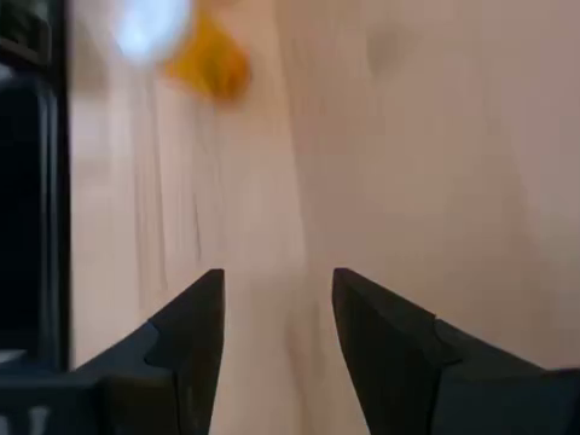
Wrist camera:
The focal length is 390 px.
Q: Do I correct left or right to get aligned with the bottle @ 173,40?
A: left
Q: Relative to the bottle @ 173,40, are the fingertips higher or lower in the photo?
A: Lower.
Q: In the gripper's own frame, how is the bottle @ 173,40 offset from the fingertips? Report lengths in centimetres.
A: left 4.5, up 6.9, forward 9.9
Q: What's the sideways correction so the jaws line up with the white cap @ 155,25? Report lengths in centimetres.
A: left 5.5
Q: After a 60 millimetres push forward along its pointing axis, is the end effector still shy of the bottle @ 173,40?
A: Yes.
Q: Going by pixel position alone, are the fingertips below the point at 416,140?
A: Yes.
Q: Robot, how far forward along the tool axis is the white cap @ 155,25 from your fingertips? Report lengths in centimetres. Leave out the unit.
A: 11.0
